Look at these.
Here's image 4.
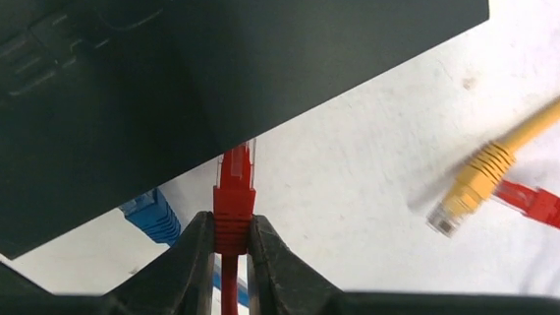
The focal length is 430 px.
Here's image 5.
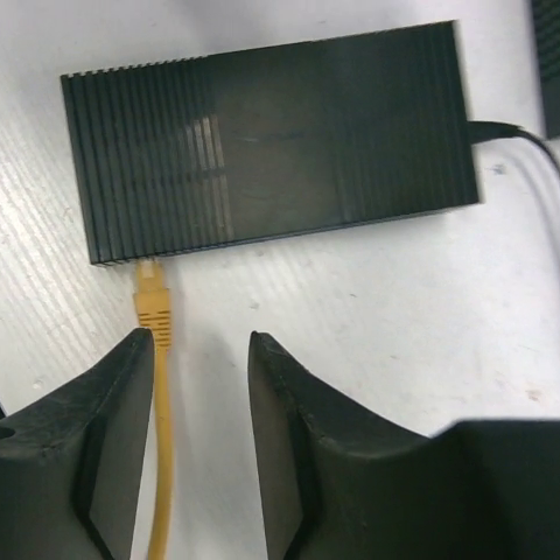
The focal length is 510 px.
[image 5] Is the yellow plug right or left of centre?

left

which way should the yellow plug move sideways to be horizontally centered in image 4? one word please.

left

